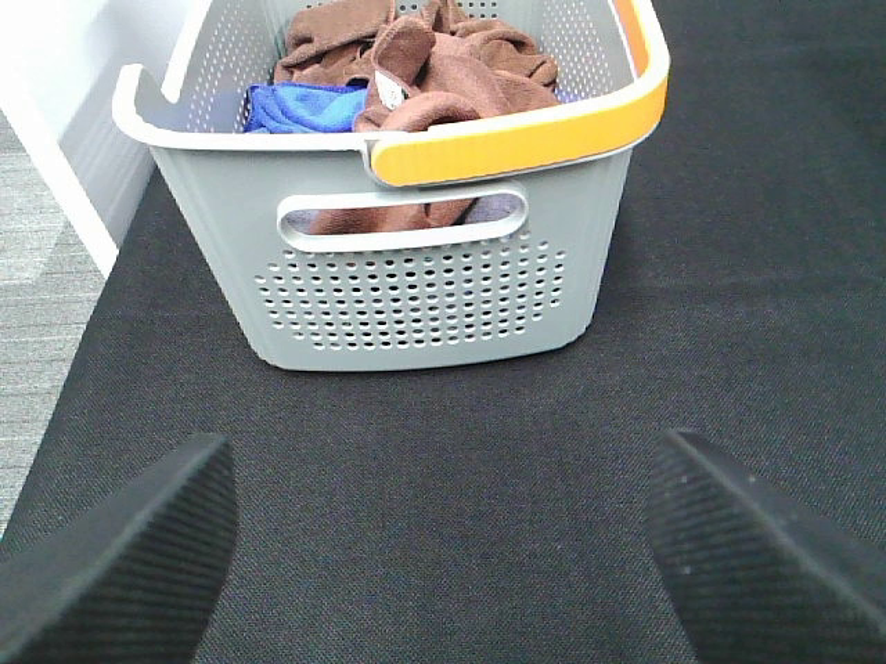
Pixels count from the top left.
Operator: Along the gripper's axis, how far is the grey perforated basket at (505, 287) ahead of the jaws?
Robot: 0.261 m.
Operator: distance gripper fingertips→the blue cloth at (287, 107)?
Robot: 0.435 m.
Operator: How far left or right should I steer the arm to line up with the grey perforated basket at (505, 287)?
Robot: 0.041 m to the right.
